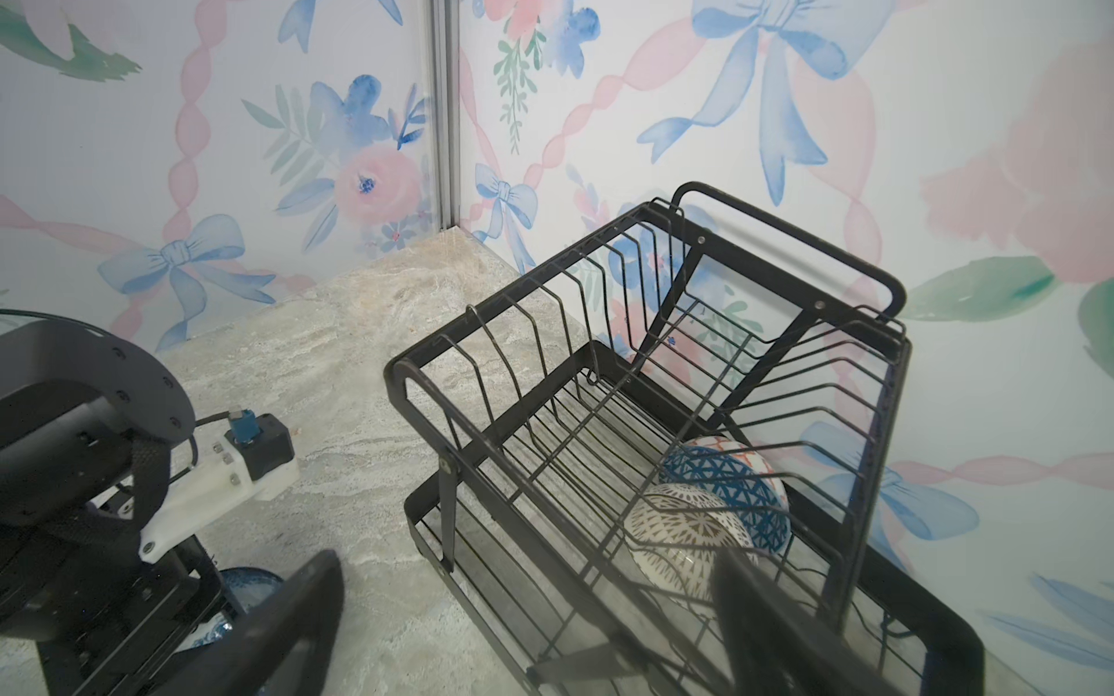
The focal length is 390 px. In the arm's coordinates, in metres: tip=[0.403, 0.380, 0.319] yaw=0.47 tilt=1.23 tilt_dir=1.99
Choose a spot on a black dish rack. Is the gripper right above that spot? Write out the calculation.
Black dish rack: at (602, 422)
Where the gripper would land: (469, 690)
Error right in the image: about 0.136 m
Error up in the image: about 0.234 m
Image right, in the arm's axes = (cos(yaw), sin(yaw)) = (cos(0.47), sin(0.47)) = (0.892, 0.453)
Image up, in the arm's axes = (-sin(yaw), cos(yaw)) = (-0.453, 0.892)
Move = error right * image right + error up * image up = 0.136 * (0.892, 0.453) + 0.234 * (-0.453, 0.892) = (0.015, 0.270) m
New position = tip + move = (0.403, 0.380) + (0.015, 0.270) = (0.418, 0.650) m
Distance to move = sqrt(0.015^2 + 0.270^2) = 0.270 m
Lined up (within 0.02 m)? 0.270 >= 0.02, so no
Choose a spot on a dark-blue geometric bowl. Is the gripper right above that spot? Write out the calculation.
Dark-blue geometric bowl: at (741, 488)
Where the gripper would land: (469, 690)
Error right in the image: about 0.213 m
Error up in the image: about 0.116 m
Image right, in the arm's axes = (cos(yaw), sin(yaw)) = (cos(0.47), sin(0.47)) = (0.892, 0.453)
Image up, in the arm's axes = (-sin(yaw), cos(yaw)) = (-0.453, 0.892)
Move = error right * image right + error up * image up = 0.213 * (0.892, 0.453) + 0.116 * (-0.453, 0.892) = (0.137, 0.200) m
New position = tip + move = (0.403, 0.380) + (0.137, 0.200) = (0.540, 0.580) m
Distance to move = sqrt(0.137^2 + 0.200^2) = 0.242 m
Lined up (within 0.02 m)? 0.242 >= 0.02, so no
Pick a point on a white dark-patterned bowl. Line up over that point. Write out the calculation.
White dark-patterned bowl: at (680, 529)
Where the gripper would land: (469, 690)
Error right in the image: about 0.189 m
Error up in the image: about 0.109 m
Image right, in the arm's axes = (cos(yaw), sin(yaw)) = (cos(0.47), sin(0.47)) = (0.892, 0.453)
Image up, in the arm's axes = (-sin(yaw), cos(yaw)) = (-0.453, 0.892)
Move = error right * image right + error up * image up = 0.189 * (0.892, 0.453) + 0.109 * (-0.453, 0.892) = (0.119, 0.183) m
New position = tip + move = (0.403, 0.380) + (0.119, 0.183) = (0.522, 0.563) m
Distance to move = sqrt(0.119^2 + 0.183^2) = 0.218 m
Lined up to begin with (within 0.02 m)? 0.218 >= 0.02, so no
